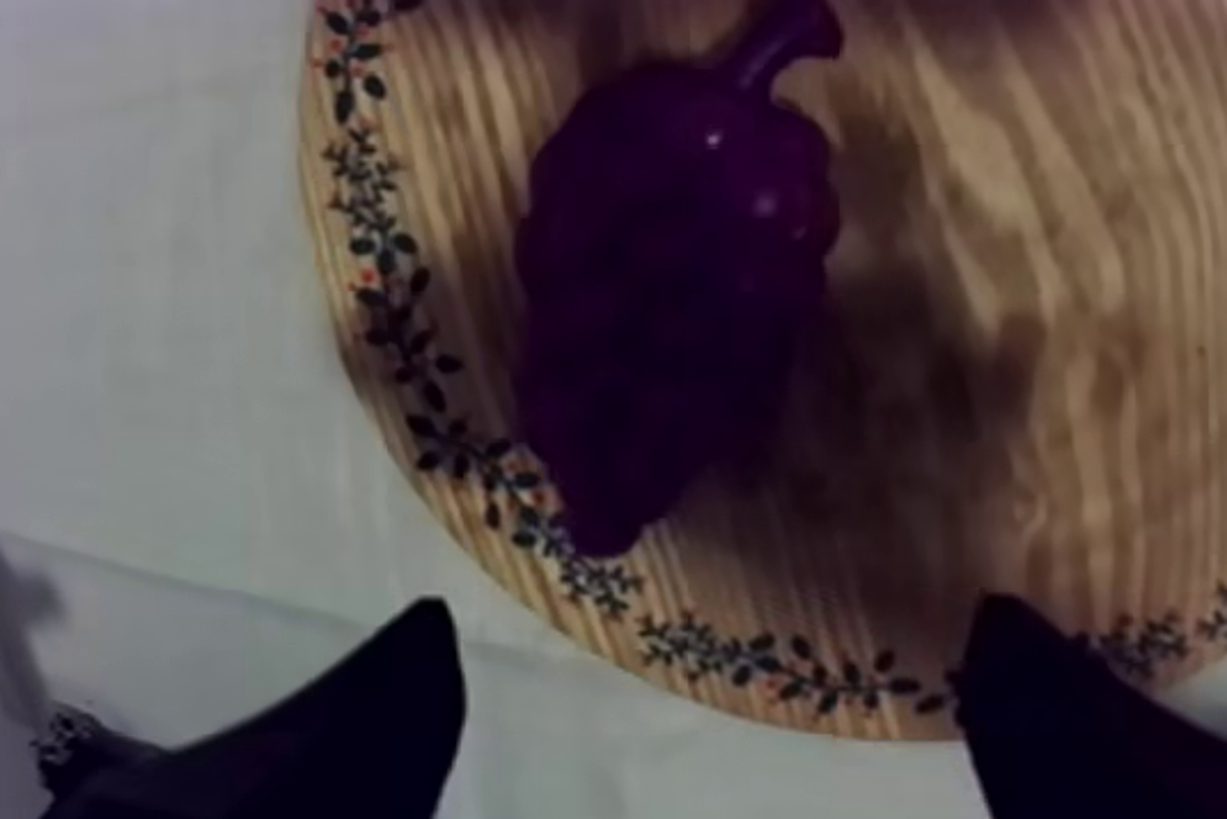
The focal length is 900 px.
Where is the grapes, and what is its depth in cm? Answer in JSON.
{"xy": [675, 299], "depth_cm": 16.5}
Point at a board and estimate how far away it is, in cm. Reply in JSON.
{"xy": [1097, 345], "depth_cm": 20.2}
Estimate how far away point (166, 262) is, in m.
0.231
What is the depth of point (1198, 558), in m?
0.213
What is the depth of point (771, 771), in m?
0.265
